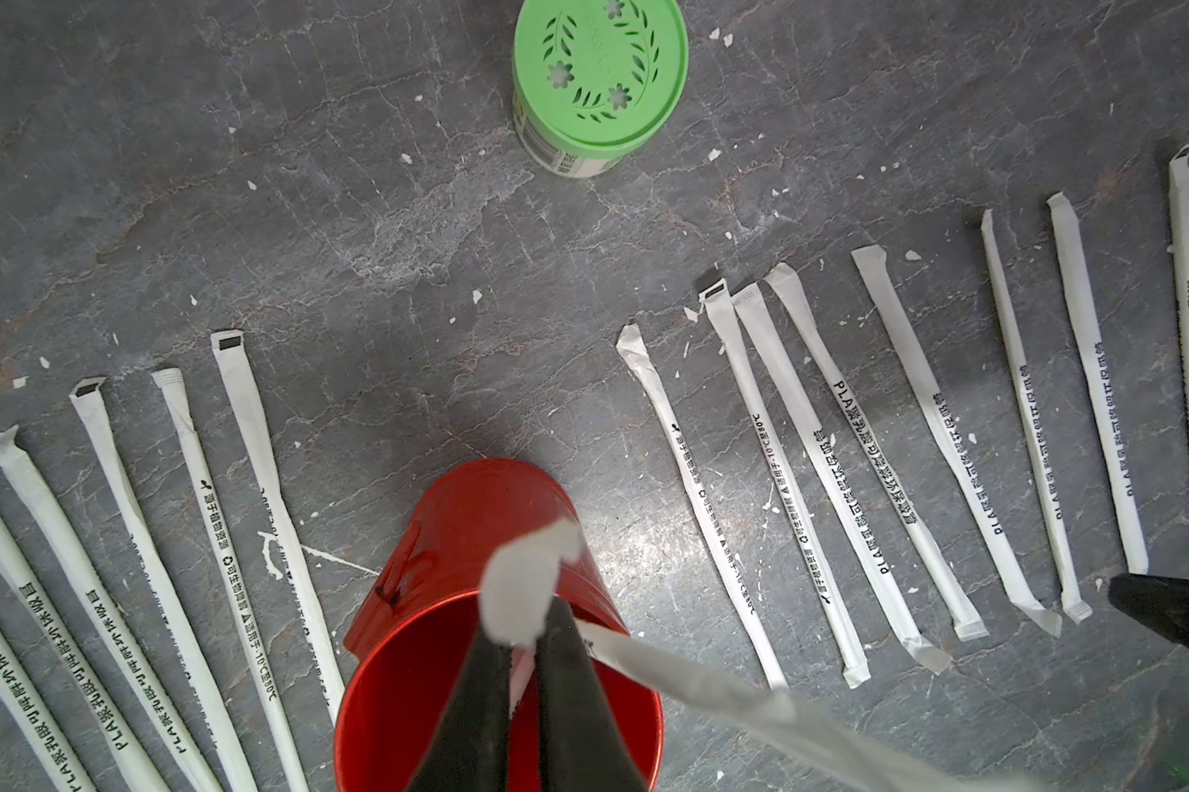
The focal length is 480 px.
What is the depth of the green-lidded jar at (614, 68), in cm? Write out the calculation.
Real span ~ 6.7 cm
Edge pixels: (513, 68), (687, 68)
Apparent span = 687 - 513 = 174 px
Depth = focal length * real span / apparent span = 480 * 6.7 / 174 = 18.5 cm
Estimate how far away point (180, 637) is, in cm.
23.3
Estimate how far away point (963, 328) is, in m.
0.259
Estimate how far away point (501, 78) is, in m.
0.227
